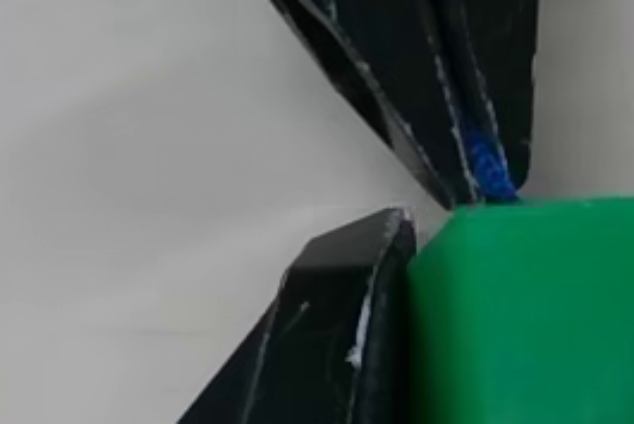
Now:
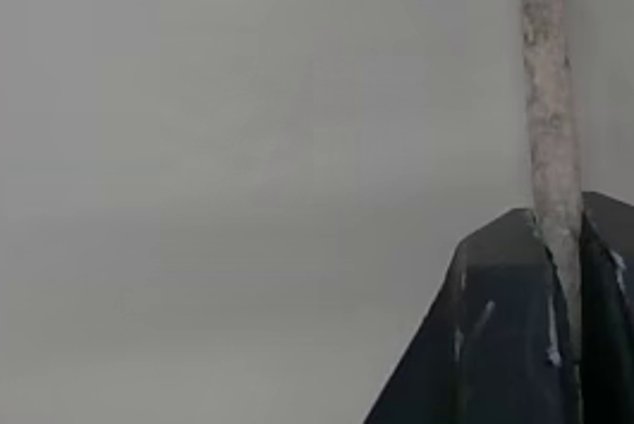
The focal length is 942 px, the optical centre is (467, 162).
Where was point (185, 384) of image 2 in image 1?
out of view
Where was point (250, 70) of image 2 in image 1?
hidden
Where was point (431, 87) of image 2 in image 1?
hidden
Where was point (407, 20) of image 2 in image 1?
hidden
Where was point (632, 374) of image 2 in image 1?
on the gripper
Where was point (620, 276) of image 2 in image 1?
on the gripper
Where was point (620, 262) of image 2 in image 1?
on the gripper
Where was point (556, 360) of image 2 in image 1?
on the gripper
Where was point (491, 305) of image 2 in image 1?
on the gripper
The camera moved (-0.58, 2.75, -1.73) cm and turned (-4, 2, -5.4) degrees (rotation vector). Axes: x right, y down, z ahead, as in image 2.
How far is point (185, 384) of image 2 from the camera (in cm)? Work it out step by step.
Match in image 1: out of view, so can't triangulate
Depth by eye ≈ 10.2 cm
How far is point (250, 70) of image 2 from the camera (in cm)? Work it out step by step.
Match in image 1: hidden, so can't triangulate
Depth by eye ≈ 11.8 cm
